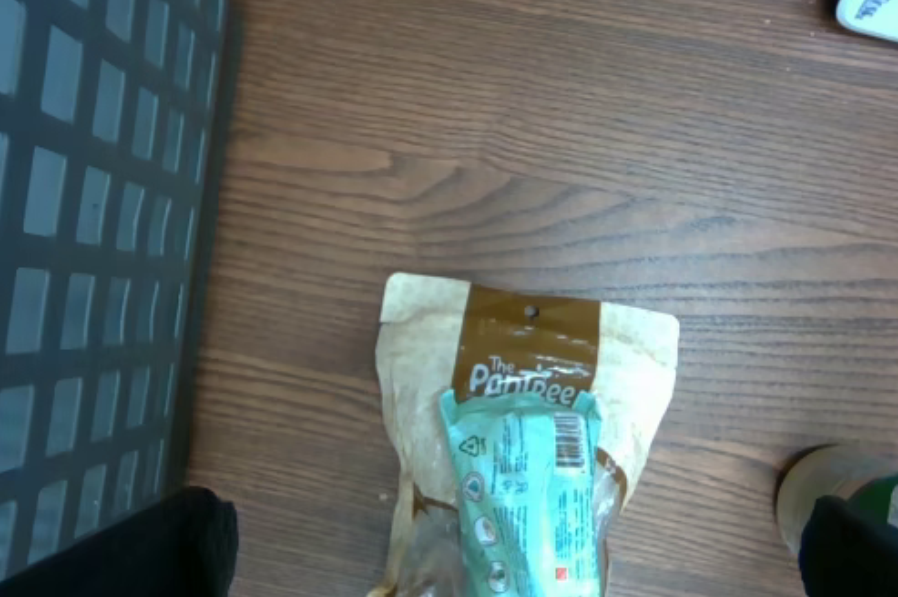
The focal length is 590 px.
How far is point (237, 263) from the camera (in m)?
0.318
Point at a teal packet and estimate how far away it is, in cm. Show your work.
Position in the image: (523, 441)
Edge pixels: (459, 516), (590, 513)
Size in pixels = sqrt((590 - 459)^2 + (516 - 513)^2) = 131 px
Real size: about 5.9 cm
Distance = focal length * real size / size in pixels = 590 * 5.9 / 131 = 26.6 cm
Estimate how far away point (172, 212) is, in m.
0.250
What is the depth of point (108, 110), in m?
0.199
